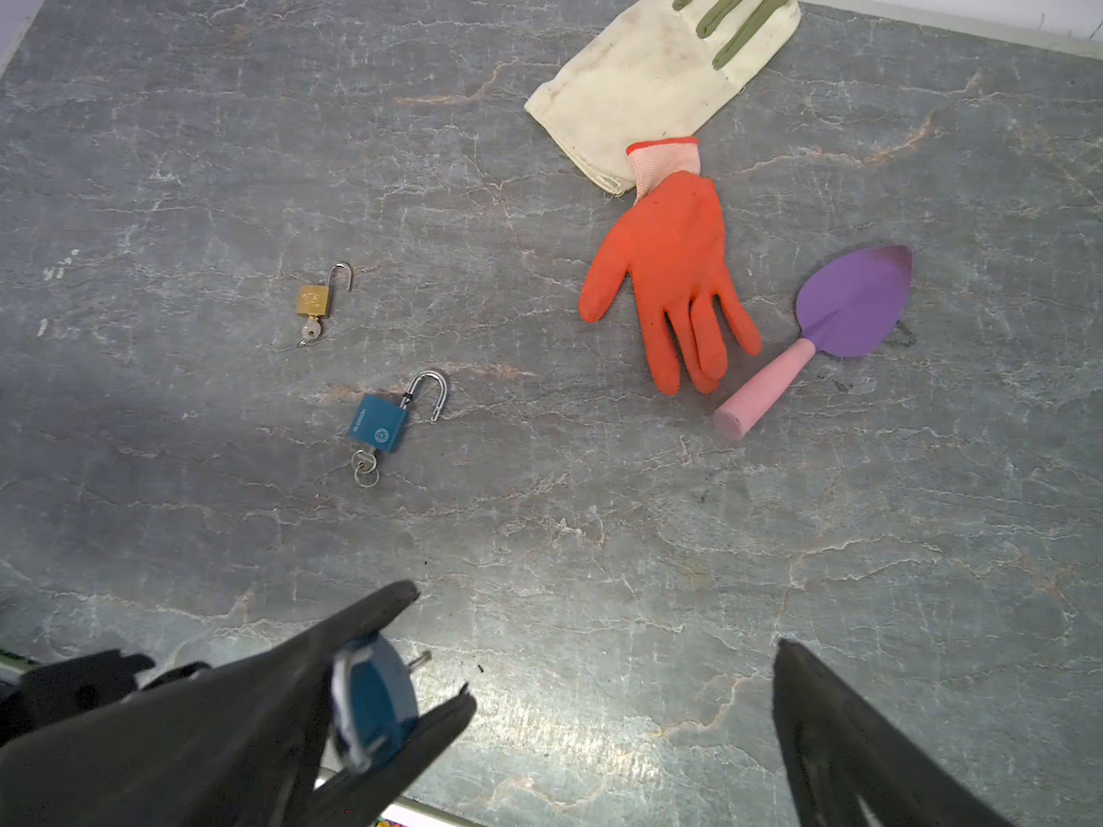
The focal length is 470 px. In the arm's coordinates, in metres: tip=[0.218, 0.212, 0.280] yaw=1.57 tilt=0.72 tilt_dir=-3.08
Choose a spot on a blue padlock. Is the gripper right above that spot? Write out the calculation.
Blue padlock: pixel (373, 704)
Where the gripper would land: (565, 567)
Gap right in the image ≈ -0.041 m
Gap up in the image ≈ -0.010 m
Image right, in the arm's axes = (cos(yaw), sin(yaw)) = (cos(1.57), sin(1.57)) = (0.001, 1.000)
Image up, in the arm's axes = (-sin(yaw), cos(yaw)) = (-1.000, 0.001)
Move = gap right * image right + gap up * image up = -0.041 * (0.001, 1.000) + (-0.010) * (-1.000, 0.001) = (0.010, -0.041) m
Target = tip + move = (0.218, 0.212) + (0.010, -0.041) = (0.228, 0.171) m
Length of the move = sqrt(0.010^2 + (-0.041)^2) = 0.042 m
Lined up (within 0.02 m)? 0.042 >= 0.02, so no
